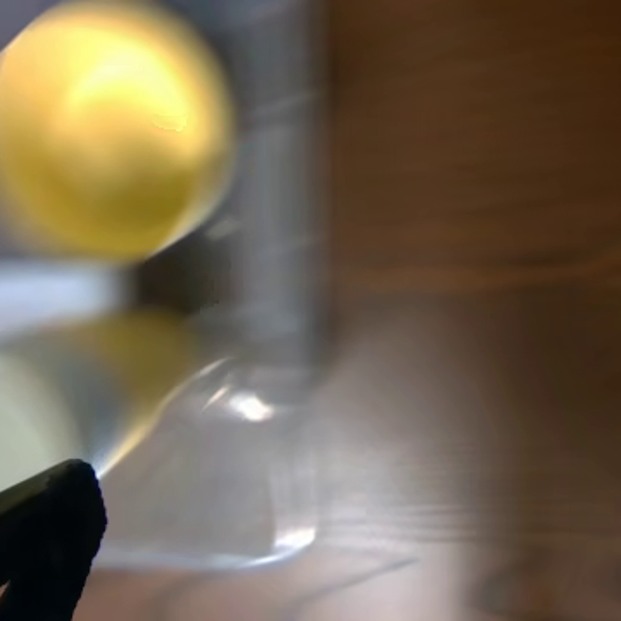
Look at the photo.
Is the yellow bowl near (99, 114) on the gripper's right or left side? Answer: The yellow bowl lies to the gripper's left.
As viewed from the wrist camera, by how much is the yellow bowl above or below the gripper's line? Round it. Answer: The up/down move of the end effector in its own frame that lines it up with the yellow bowl is 4 centimeters up.
Find the distance between the yellow bowl and the camera. Round it. Answer: Along the camera's viewing axis, the yellow bowl is 28 centimeters out.
